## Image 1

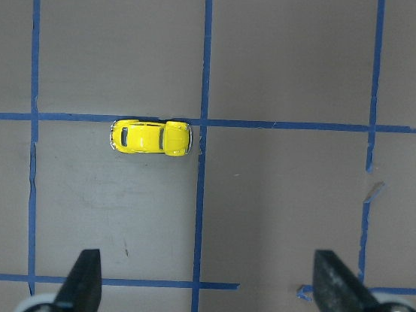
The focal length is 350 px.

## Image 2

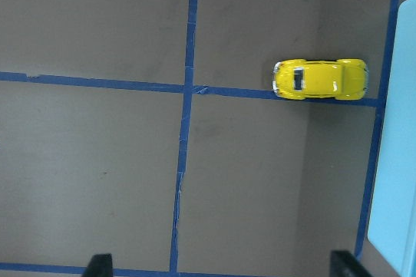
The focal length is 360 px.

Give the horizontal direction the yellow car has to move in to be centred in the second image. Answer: left
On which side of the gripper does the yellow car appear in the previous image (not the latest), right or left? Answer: left
